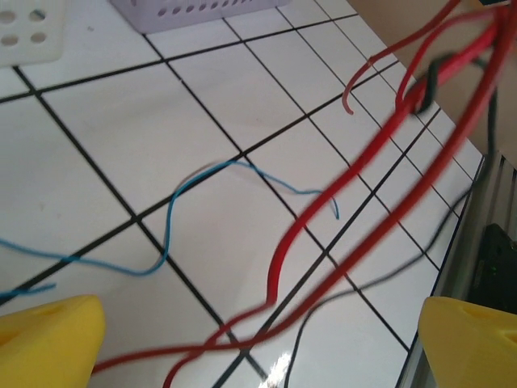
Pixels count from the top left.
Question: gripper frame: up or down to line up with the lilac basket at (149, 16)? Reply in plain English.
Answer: For pointing at the lilac basket at (149, 16), the required vertical shift in the gripper's frame is up.

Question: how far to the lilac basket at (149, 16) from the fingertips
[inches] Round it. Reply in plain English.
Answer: It's 10 inches.

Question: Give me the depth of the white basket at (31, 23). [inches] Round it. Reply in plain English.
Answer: Looks like 7 inches.

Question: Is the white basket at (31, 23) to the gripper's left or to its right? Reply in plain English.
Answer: Left, as far as I can tell.

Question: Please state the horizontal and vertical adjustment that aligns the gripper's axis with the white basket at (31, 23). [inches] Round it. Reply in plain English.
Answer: The gripper should go 5 inches to the left and 3 inches up.

